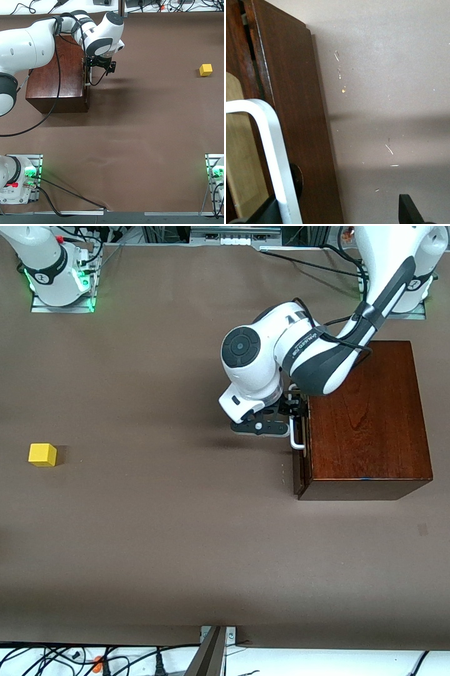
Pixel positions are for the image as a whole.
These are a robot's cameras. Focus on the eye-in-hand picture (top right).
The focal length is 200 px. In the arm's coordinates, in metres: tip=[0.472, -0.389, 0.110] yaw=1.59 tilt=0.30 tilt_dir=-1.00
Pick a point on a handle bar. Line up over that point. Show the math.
Handle bar: at (271, 153)
Spot straight below the gripper: (368, 148)
Error right in the picture ≈ -0.032 m
Error up in the picture ≈ 0.054 m (measured parallel to the ground, though from here the point appears below the landing spot)
Picture right, in the arm's axes = (cos(yaw), sin(yaw)) = (cos(1.59), sin(1.59)) = (-0.019, 1.000)
Picture up, in the arm's axes = (-sin(yaw), cos(yaw)) = (-1.000, -0.019)
Move = error right × picture right + error up × picture up = -0.032 × (-0.019, 1.000) + 0.054 × (-1.000, -0.019) = (-0.053, -0.033) m
New position = tip + move = (0.472, -0.389) + (-0.053, -0.033) = (0.419, -0.422) m
Distance to move = √((-0.053)² + (-0.033)²) = 0.062 m
Already lined up (within 0.02 m)? 0.062 ≥ 0.02, so no
